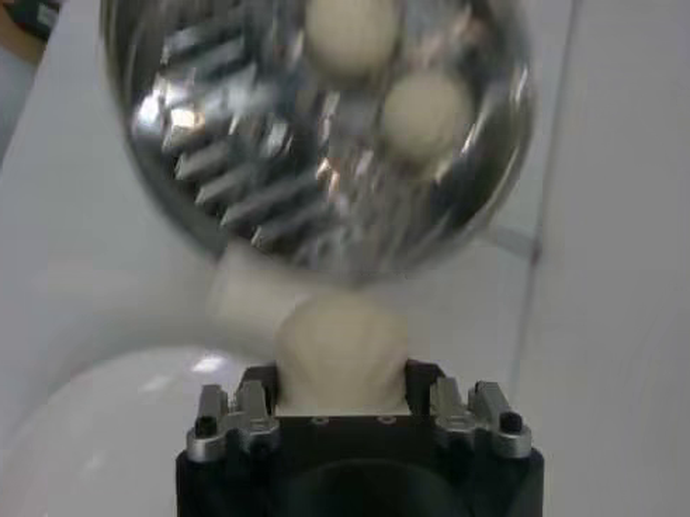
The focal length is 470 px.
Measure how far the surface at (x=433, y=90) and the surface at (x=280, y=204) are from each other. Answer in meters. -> 0.142 m.
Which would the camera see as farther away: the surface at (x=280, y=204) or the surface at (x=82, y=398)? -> The surface at (x=82, y=398).
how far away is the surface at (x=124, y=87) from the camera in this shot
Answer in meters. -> 0.321 m.
